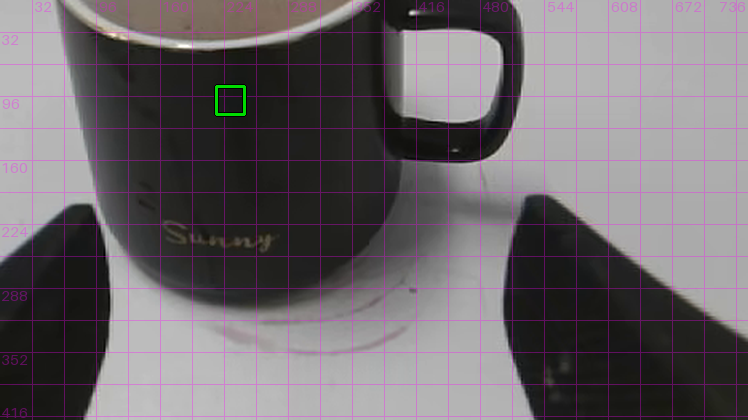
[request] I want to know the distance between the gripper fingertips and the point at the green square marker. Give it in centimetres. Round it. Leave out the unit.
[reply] 5
